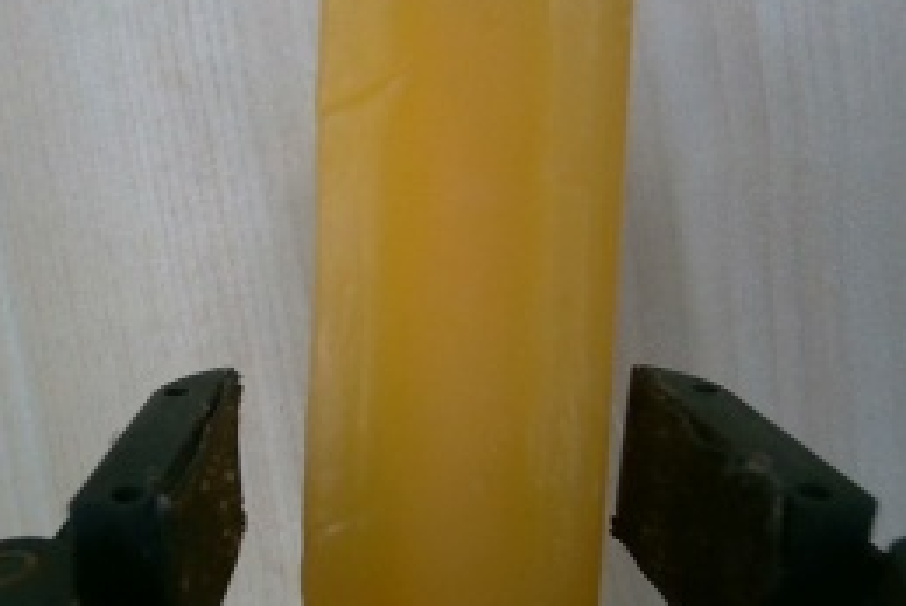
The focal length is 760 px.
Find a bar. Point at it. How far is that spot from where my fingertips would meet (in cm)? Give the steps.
Where the fingertips would meet: at (435, 418), depth ≈ 11.4 cm
Bar: at (470, 211), depth ≈ 6.3 cm
Ahead = object depth - fingertip depth = 6.3 - 11.4 = -5.1 cm
Right of the fingertips ≈ -0.1 cm
Down from the fingertips ≈ -2.1 cm
Total distance = √(ahead² + right² + down²) = √((-5.1)² + (-0.1)² + (-2.1)²) = 5.5 cm
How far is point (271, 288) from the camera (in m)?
0.14
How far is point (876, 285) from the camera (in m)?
0.13
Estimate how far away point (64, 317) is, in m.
0.15
